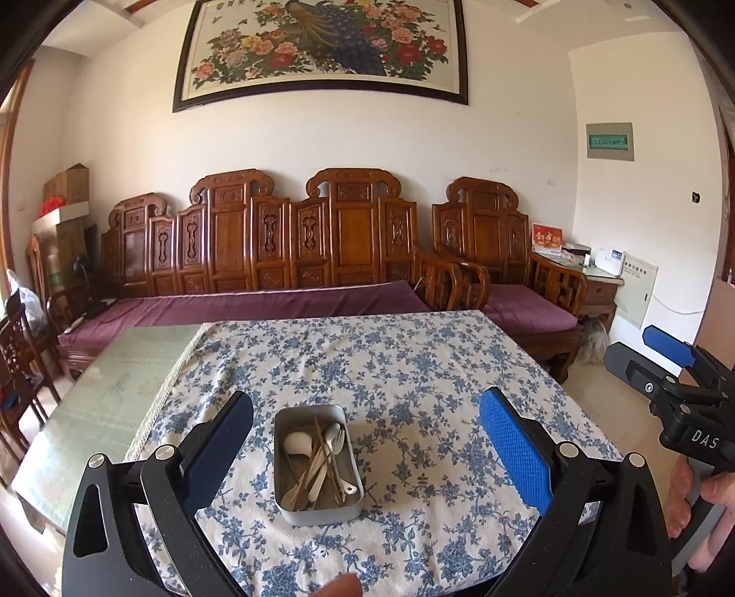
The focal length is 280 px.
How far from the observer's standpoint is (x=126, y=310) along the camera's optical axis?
118.3 cm

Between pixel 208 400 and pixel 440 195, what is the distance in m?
1.57

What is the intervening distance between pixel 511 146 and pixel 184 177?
207.6 centimetres

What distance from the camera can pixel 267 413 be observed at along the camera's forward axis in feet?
1.72

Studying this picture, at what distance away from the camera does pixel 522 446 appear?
0.08 metres

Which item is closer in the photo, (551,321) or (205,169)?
(551,321)

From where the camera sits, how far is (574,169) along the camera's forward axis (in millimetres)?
1546

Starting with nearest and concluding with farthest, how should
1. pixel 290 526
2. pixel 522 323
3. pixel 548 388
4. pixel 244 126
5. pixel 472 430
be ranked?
pixel 290 526 → pixel 472 430 → pixel 548 388 → pixel 522 323 → pixel 244 126

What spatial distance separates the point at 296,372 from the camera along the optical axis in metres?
0.66

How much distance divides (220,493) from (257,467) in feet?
0.28

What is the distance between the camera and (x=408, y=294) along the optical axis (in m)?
1.43

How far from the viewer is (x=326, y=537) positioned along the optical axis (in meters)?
0.30

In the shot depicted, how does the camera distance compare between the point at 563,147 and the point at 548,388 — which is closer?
the point at 548,388

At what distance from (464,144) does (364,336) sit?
4.590 feet

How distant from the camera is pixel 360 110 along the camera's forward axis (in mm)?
1304

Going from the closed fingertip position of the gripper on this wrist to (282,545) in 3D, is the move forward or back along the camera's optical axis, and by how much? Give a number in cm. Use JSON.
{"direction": "forward", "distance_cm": 14.9}

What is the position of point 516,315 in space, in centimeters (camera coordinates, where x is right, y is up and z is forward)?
(68.4, -1.2, 116.7)

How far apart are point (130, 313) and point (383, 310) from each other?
137.3 cm

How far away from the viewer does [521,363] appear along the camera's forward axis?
0.70 meters

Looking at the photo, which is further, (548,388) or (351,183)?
(351,183)

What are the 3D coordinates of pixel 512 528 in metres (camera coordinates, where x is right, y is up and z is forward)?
(0.219, -0.325, 0.289)

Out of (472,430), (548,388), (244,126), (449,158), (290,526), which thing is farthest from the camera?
(449,158)

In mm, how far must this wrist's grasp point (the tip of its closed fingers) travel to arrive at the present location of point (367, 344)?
655

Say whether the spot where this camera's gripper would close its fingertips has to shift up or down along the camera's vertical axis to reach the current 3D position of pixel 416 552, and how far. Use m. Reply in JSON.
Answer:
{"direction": "down", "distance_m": 0.291}

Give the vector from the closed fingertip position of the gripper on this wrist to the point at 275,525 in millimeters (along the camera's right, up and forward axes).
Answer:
(-132, -272, 176)

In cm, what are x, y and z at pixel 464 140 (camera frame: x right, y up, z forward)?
(59.9, 105.8, 142.7)

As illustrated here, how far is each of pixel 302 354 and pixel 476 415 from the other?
0.46 meters
